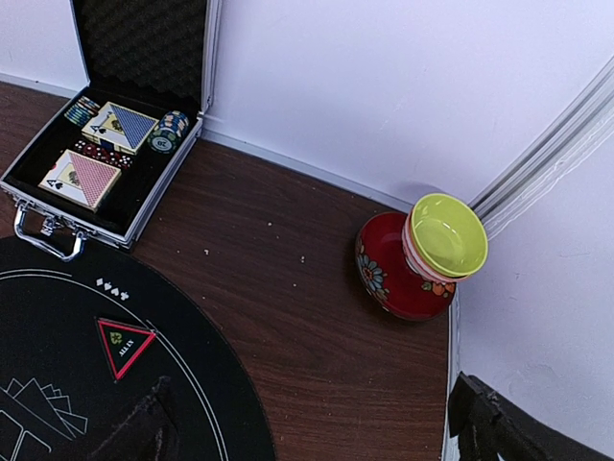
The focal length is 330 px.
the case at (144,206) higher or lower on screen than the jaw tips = Higher
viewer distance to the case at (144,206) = 31.9 centimetres
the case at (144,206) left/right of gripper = Left
